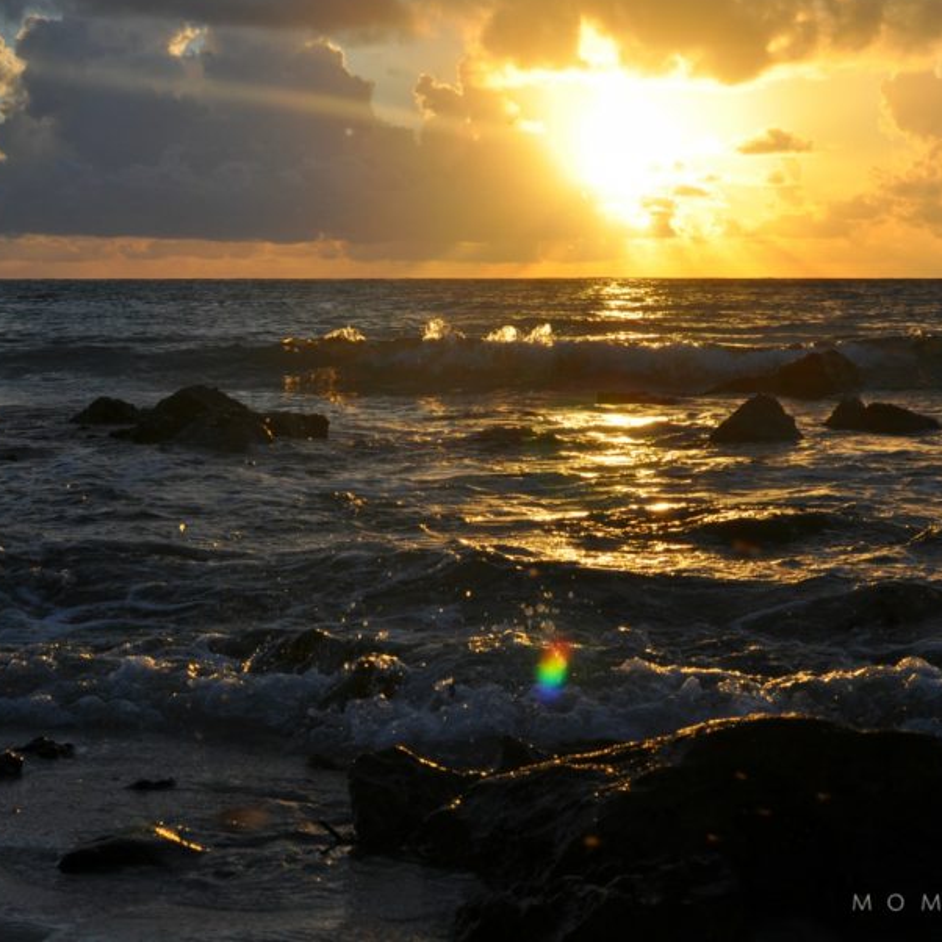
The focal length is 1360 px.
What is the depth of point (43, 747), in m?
7.449
